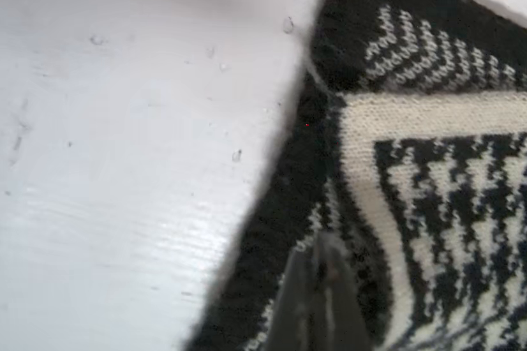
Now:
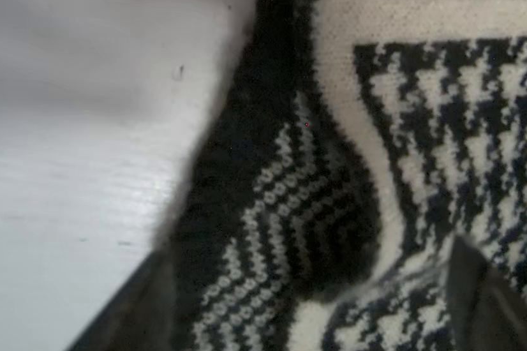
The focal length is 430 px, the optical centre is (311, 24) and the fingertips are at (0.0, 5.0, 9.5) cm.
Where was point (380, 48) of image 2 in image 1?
[396, 144]
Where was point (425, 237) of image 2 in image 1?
[433, 311]
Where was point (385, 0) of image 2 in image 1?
[401, 105]
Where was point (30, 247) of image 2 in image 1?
[116, 291]
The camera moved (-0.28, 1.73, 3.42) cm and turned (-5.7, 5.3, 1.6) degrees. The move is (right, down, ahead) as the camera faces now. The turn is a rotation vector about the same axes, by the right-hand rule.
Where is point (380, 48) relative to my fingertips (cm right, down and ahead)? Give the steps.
Same point in image 1: (396, 144)
Lens distortion: small, but non-square pixels can throw off triangulation
Depth ≈ 13.3 cm
Right of the camera = (x − centre x) × depth ÷ focal length = (380 − 311) × 13.3 ÷ 430 = 2.1 cm
Down from the camera = (y − centre y) × depth ÷ focal length = (48 − 24) × 13.3 ÷ 430 = 0.7 cm
From the fingertips = (right, down, depth) − fingertips = (2.1, 0.7, 13.3) − (0.0, 5.0, 9.5) = (2.1, -4.3, 3.8) cm
If I closed now, would that point be between the fingertips? no
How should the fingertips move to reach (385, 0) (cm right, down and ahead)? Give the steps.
Same point in image 1: (401, 105)
Lens distortion: small, but non-square pixels can throw off triangulation
Depth ≈ 13.0 cm
Right of the camera = (x − centre x) × depth ÷ focal length = (385 − 311) × 13.0 ÷ 430 = 2.2 cm
Down from the camera = (y − centre y) × depth ÷ focal length = (0 − 24) × 13.0 ÷ 430 = -0.7 cm
From the fingertips = (right, down, depth) − fingertips = (2.2, -0.7, 13.0) − (0.0, 5.0, 9.5) = (2.2, -5.7, 3.5) cm
If I closed now, would that point be between the fingertips? no
